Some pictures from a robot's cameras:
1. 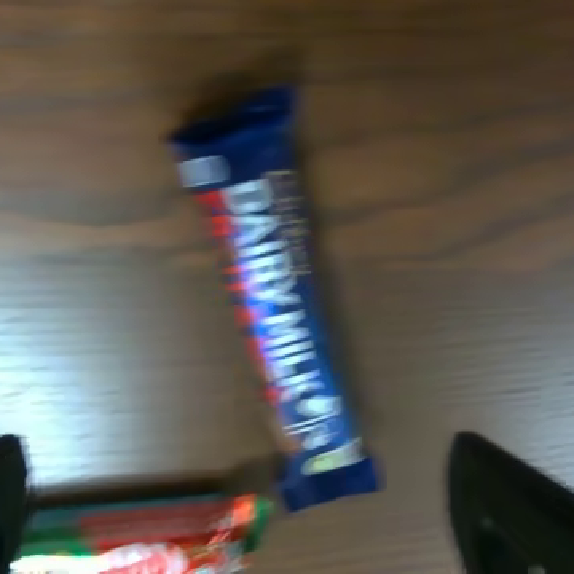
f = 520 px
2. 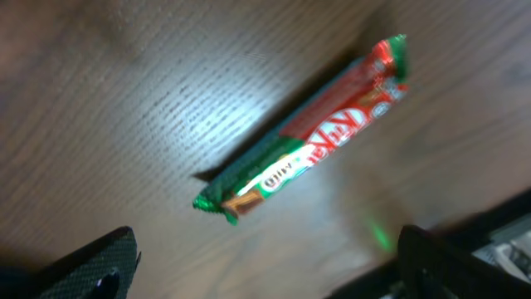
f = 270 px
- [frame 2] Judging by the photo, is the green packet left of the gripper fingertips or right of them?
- Right
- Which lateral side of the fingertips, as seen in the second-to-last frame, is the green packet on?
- Left
